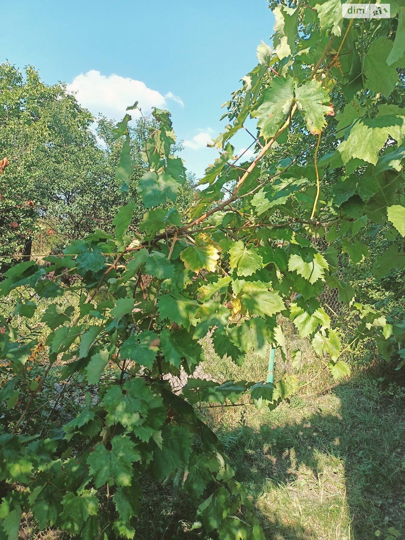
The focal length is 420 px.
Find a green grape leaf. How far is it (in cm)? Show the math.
Position in the image: (274, 106)
Edge pixels: (262, 136), (287, 77)
Size in pixels = √((287 − 262)² + (136 − 77)²) = 64 px
Physical size ≈ 14.4 cm
Distance from the camera = focal length × physical size / size in pixels = 420 × 14.4 / 64 = 94.5 cm
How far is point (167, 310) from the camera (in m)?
0.991
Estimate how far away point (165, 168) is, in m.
1.180
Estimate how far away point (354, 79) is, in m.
0.966
